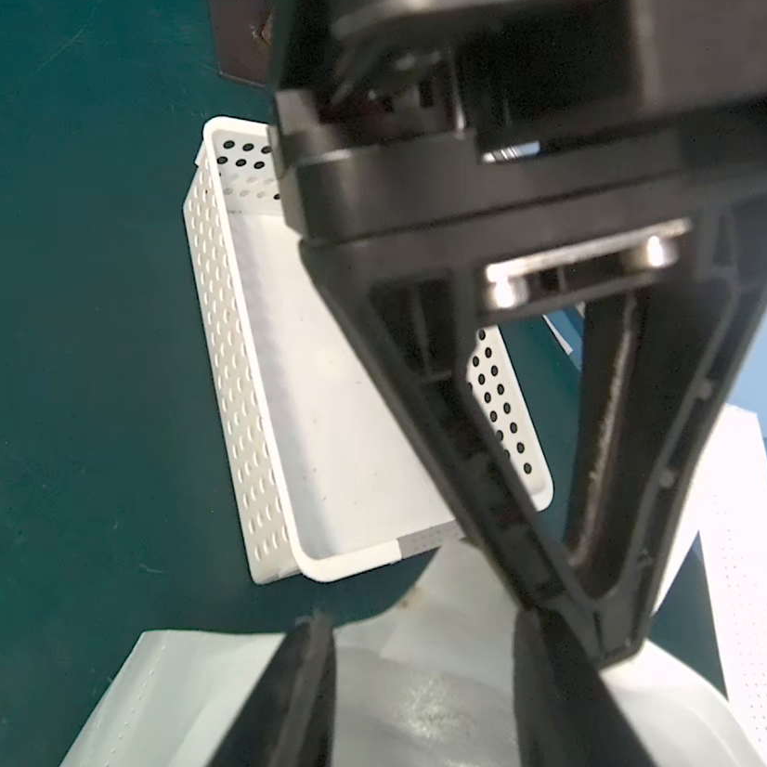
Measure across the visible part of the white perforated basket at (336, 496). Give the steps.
Real size ≈ 29.1 cm
Edges: (186, 200), (364, 569)
Apparent size = √((364 - 186)² + (569 - 200)²) = 410 px
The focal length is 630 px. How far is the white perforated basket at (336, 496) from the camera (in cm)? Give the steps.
Depth = focal length · real size / apparent size = 630 · 29.1 / 410 = 44.7 cm
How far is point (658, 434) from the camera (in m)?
0.116
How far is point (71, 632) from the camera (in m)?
0.335
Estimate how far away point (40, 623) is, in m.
0.329
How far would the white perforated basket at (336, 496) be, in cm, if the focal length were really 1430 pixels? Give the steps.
Depth = focal length · real size / apparent size = 1430 · 29.1 / 410 = 101.5 cm
